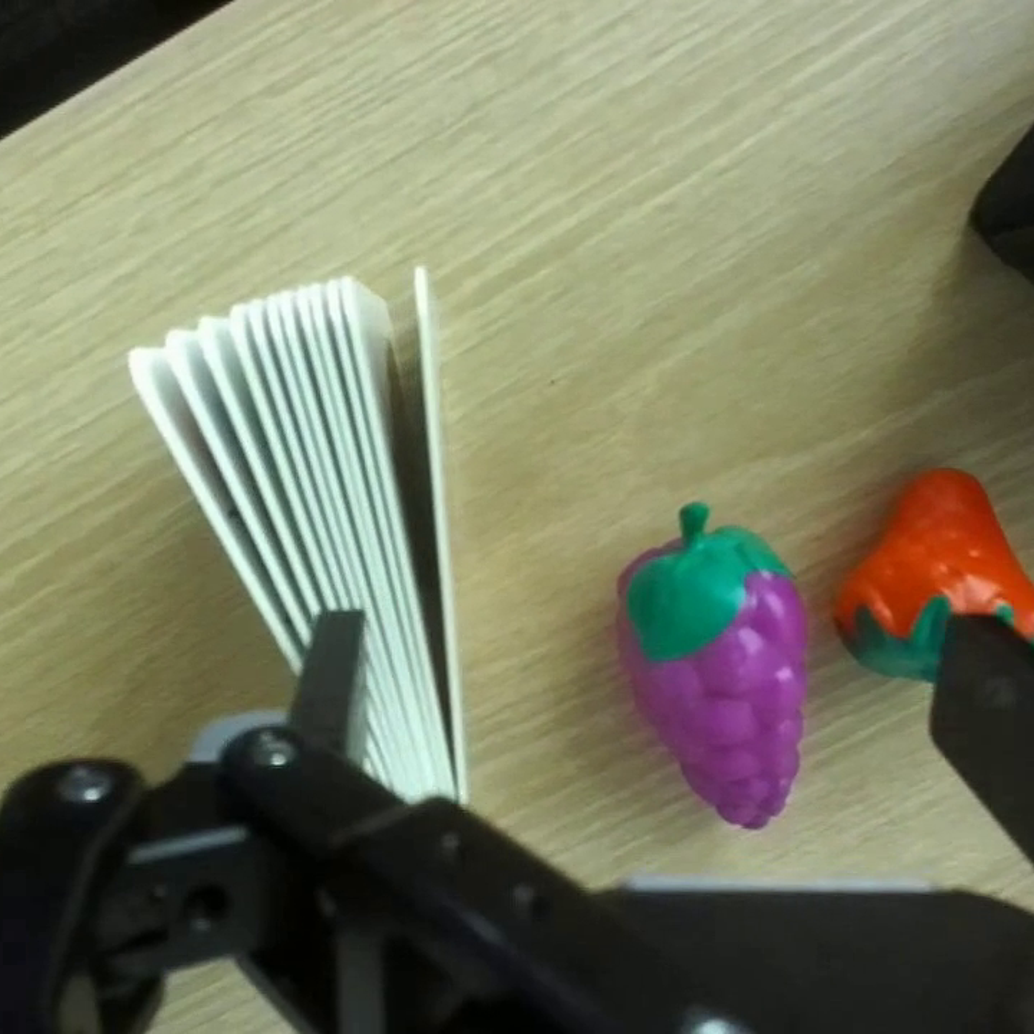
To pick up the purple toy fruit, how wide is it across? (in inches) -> 1.5 inches
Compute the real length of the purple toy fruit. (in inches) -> 2.7 inches
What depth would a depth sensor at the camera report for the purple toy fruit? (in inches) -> 9.0 inches
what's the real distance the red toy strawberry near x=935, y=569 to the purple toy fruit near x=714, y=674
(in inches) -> 2.2 inches
